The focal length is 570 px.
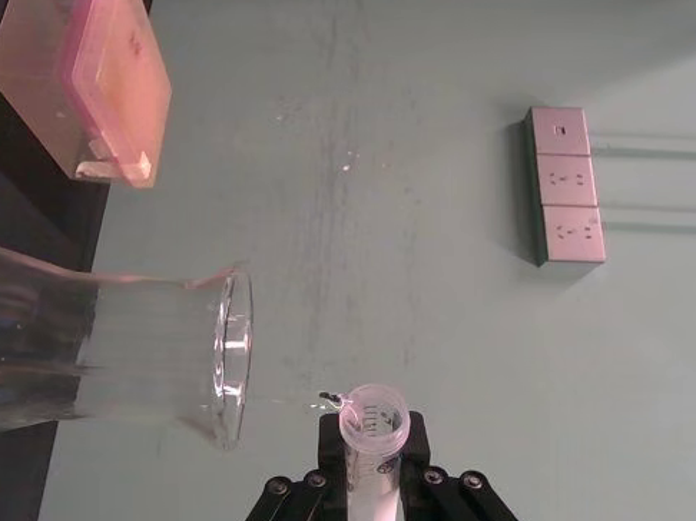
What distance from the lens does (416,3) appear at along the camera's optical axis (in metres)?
0.965

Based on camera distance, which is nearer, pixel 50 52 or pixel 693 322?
pixel 50 52

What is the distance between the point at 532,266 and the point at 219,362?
770 mm

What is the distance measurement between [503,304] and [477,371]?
10.5cm

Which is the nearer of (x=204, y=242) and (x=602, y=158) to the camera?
(x=204, y=242)

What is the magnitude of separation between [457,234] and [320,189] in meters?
0.214

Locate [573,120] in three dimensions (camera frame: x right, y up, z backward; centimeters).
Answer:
(35.6, 22.1, -87.9)

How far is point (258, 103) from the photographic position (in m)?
0.874

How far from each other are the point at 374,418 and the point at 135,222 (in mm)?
729

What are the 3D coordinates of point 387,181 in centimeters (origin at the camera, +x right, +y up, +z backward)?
(6.0, 12.1, -85.1)

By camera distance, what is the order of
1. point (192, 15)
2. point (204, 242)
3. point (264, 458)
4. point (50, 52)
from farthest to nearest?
point (192, 15) → point (204, 242) → point (264, 458) → point (50, 52)

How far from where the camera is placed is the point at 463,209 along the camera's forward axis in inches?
33.32

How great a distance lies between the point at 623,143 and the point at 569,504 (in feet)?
1.815

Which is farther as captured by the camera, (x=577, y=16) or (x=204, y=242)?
(x=577, y=16)

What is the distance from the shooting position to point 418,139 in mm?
878

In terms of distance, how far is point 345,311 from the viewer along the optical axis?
78.2 centimetres

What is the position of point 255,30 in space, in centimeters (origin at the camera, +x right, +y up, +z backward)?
(-15.4, 38.4, -92.0)

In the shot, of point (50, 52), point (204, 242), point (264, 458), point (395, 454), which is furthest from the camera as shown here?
point (204, 242)

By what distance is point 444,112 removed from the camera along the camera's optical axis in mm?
898

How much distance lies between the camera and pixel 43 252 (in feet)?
1.132

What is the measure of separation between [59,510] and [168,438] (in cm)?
14.5

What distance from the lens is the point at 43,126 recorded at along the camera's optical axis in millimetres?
309

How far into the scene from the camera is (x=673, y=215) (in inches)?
33.98
